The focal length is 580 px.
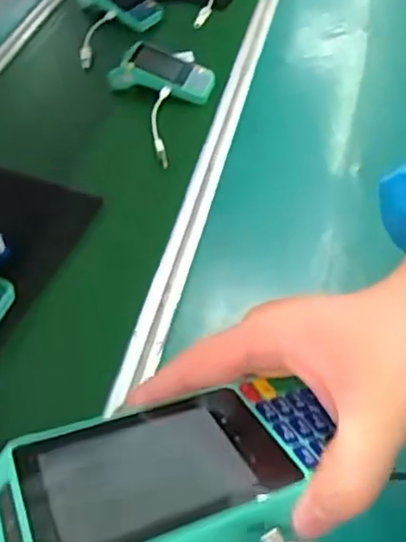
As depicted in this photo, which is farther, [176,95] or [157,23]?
[157,23]

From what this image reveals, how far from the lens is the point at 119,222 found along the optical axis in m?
0.85

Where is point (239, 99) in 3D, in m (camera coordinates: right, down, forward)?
(0.062, -0.300, 0.982)

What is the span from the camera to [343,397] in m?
0.25

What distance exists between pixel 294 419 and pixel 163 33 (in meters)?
0.98

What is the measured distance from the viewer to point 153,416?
28.0 centimetres

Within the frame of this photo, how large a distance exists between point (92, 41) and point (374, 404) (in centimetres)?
94.7

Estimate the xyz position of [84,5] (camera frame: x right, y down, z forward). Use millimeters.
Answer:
(-234, -517, 1091)

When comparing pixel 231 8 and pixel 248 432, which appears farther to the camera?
pixel 231 8

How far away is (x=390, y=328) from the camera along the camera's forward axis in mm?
259

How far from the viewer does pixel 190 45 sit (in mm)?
1099

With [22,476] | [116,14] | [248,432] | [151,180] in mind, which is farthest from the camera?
[116,14]

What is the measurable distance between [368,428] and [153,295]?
1.694 ft

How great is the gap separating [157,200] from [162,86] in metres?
0.21

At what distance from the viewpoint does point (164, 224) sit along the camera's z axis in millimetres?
881

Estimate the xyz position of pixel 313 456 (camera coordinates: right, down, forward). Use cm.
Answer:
(4.7, 7.7, 25.4)

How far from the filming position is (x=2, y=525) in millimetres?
235

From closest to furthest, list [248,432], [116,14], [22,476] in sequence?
1. [22,476]
2. [248,432]
3. [116,14]

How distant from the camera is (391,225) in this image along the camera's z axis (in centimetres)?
35.6

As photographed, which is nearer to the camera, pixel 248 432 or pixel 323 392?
pixel 323 392

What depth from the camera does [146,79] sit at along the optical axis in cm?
93.7

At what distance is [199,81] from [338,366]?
0.79m

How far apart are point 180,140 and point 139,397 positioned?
67.2 centimetres
